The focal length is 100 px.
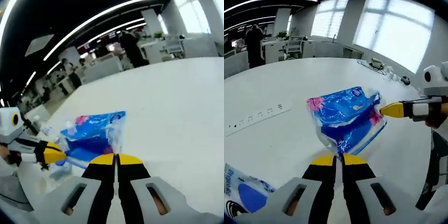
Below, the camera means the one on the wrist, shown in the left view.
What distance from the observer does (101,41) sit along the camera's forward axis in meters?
2.706

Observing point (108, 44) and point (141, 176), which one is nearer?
point (141, 176)

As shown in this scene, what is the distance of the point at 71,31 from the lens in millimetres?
2847

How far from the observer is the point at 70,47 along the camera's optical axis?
3.927m

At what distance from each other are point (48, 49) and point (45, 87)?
1.992 m

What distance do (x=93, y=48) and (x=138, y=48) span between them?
5.911 ft

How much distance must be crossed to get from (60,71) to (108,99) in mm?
4865

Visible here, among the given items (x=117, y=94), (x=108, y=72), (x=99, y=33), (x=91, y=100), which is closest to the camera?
(x=117, y=94)

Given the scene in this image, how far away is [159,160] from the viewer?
0.207 meters

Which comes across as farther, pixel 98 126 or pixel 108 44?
pixel 108 44

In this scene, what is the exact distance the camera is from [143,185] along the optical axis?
0.165 ft

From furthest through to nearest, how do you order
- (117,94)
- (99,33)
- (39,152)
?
(99,33), (117,94), (39,152)

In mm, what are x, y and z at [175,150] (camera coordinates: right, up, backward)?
(162, -102, -203)

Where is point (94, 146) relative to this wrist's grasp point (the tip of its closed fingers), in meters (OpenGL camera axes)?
(-0.043, -0.005, -0.025)

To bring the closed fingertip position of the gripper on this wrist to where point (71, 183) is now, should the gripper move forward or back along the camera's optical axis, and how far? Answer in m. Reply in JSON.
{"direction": "back", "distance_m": 0.080}

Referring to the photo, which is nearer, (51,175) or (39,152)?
(39,152)

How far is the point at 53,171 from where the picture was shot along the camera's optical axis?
0.939 feet

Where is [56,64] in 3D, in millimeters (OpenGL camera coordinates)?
(-2844, 2420, -4060)

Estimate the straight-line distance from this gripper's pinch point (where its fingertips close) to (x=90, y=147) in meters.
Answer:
0.058

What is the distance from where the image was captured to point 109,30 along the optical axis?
3909 mm

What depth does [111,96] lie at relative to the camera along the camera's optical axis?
1.899 feet

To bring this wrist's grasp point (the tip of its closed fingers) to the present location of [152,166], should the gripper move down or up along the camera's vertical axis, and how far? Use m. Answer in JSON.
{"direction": "down", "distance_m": 0.084}

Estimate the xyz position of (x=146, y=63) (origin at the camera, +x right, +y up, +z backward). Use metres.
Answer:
(0.975, 1.385, -2.457)

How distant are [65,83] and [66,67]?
0.966 m

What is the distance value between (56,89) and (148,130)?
207.90 inches

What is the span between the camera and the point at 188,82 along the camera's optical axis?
0.365 m

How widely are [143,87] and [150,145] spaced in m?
0.338
